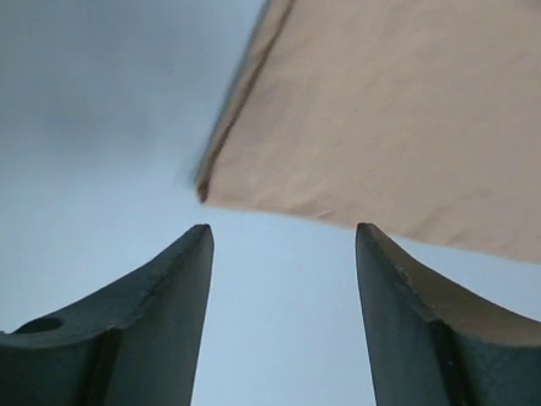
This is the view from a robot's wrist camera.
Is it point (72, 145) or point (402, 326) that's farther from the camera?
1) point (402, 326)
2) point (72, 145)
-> 2
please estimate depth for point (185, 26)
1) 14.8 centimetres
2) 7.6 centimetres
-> 1
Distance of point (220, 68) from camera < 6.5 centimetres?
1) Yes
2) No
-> 2
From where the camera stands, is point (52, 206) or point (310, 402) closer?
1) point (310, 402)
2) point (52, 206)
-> 2
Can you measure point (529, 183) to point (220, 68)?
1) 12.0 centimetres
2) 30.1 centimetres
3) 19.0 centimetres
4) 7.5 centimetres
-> 3
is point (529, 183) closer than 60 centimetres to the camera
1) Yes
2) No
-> 1
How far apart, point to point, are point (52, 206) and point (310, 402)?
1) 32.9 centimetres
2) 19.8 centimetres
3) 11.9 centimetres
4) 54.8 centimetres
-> 2
